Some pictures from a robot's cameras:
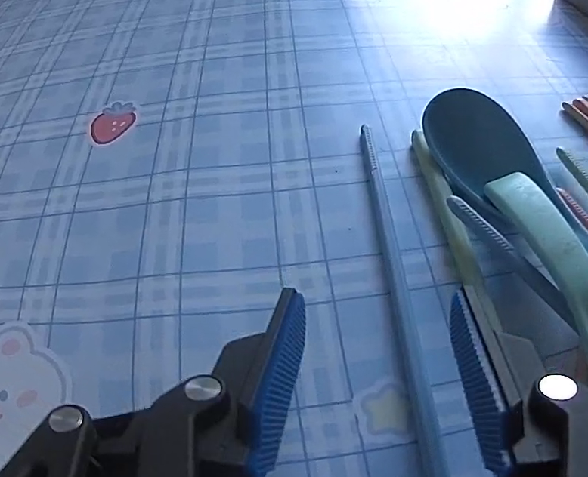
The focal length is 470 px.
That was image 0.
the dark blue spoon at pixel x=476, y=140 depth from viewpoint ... 17.0 centimetres
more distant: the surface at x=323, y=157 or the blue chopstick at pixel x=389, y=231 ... the surface at x=323, y=157
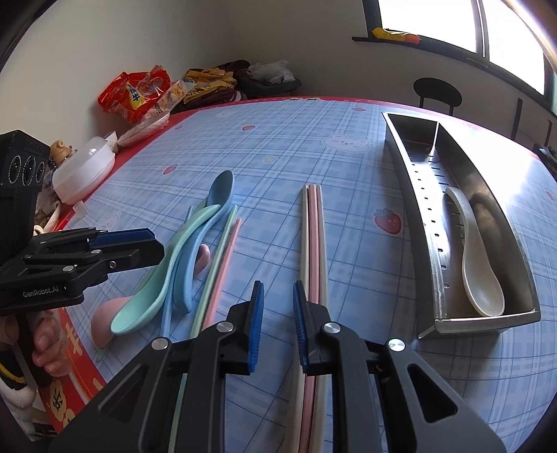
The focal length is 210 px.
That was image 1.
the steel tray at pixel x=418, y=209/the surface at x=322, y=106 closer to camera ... the steel tray at pixel x=418, y=209
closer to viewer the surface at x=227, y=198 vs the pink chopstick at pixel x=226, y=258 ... the pink chopstick at pixel x=226, y=258
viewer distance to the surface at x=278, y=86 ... 86.0 centimetres
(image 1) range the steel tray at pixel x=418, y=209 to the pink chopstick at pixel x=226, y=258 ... 14.7 centimetres
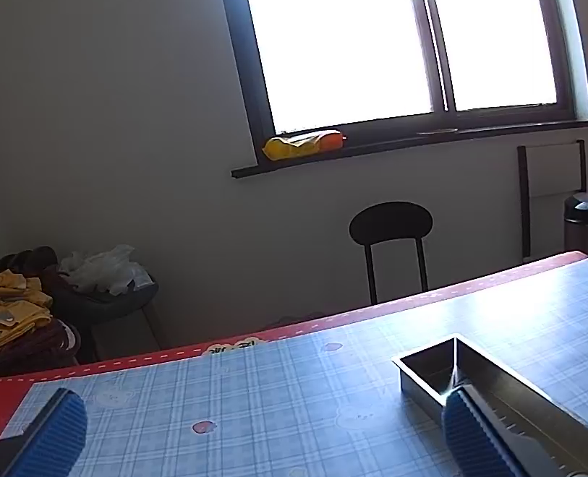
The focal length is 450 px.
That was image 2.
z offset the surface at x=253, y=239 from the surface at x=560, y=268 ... 68.0 centimetres
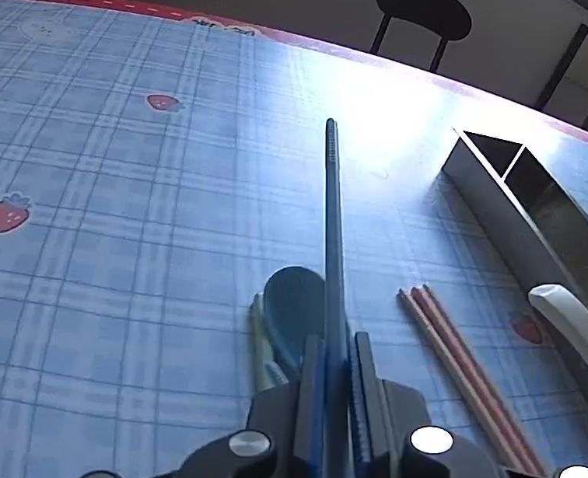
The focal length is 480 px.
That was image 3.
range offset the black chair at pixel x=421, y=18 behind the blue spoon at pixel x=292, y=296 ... 82.8 centimetres
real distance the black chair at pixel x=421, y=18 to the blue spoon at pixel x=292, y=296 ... 105.0 centimetres
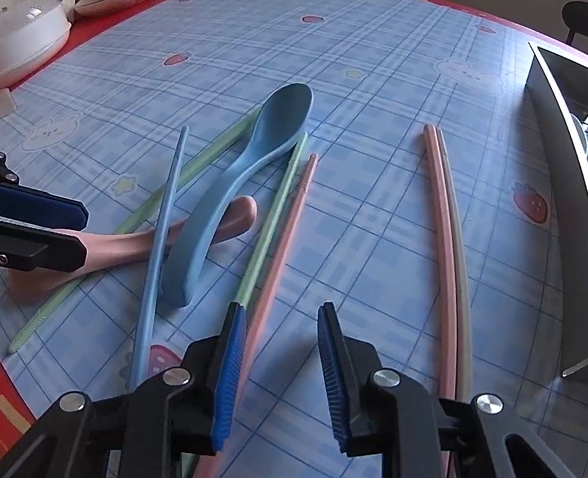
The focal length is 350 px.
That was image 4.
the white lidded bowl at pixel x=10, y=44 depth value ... 29.5 centimetres
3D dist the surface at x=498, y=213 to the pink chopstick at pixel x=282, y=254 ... 11.8 centimetres
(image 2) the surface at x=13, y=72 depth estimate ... 116.7 centimetres
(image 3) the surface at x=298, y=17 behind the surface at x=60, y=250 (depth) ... 96.3 centimetres
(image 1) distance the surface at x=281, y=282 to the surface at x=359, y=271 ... 5.6 centimetres
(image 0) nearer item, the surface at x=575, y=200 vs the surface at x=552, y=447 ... the surface at x=552, y=447
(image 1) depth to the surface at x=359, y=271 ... 14.2 centimetres
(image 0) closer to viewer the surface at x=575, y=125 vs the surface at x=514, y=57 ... the surface at x=575, y=125
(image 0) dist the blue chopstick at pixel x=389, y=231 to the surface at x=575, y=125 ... 12.4 centimetres
